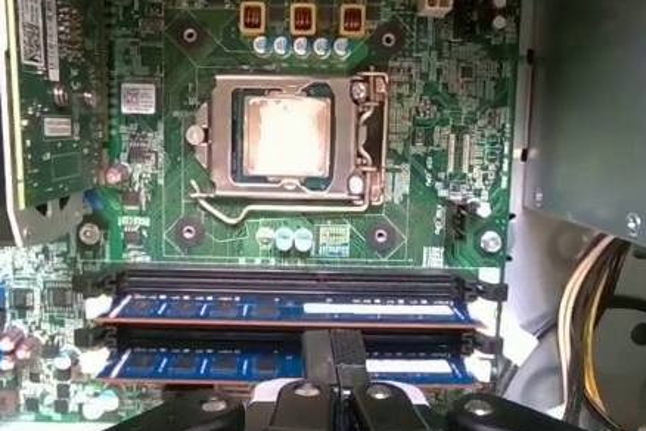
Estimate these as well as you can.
- estimated depth of the CPU socket seen at (294, 142): 22.0 centimetres.
- the CPU socket seen at (294, 142) actual length: 7.3 centimetres.
- the CPU socket seen at (294, 142) physical width: 5.1 centimetres.
